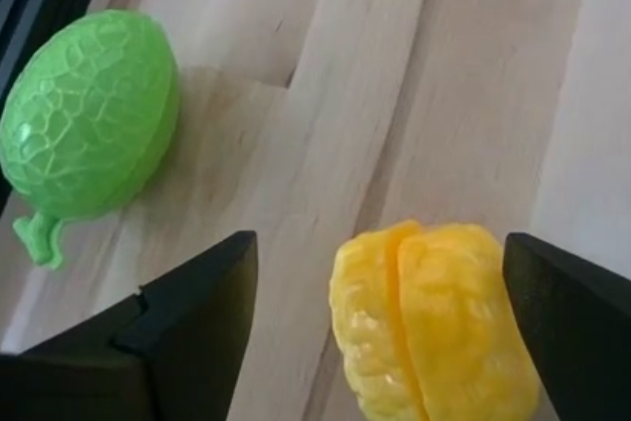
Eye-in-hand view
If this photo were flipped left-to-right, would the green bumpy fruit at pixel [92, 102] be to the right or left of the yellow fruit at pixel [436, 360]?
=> right
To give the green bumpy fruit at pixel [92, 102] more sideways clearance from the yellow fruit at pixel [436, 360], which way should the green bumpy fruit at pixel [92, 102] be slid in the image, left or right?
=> left
